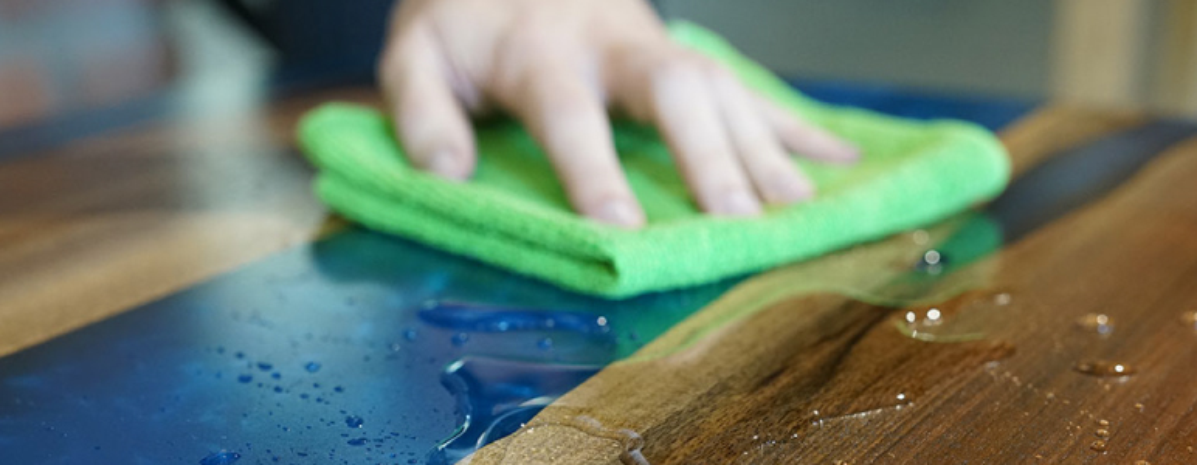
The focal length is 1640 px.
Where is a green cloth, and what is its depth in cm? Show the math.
Location: (678, 228)
Opposite edges: (324, 197), (1007, 179)
Size in pixels = sqrt((1007 - 324)^2 + (197 - 179)^2) = 683 px
Real size: about 26.0 cm
Distance from the camera = focal length * real size / size in pixels = 1640 * 26.0 / 683 = 62.4 cm
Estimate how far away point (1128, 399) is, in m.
0.493
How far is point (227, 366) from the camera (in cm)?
52.8
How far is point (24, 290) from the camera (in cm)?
58.6
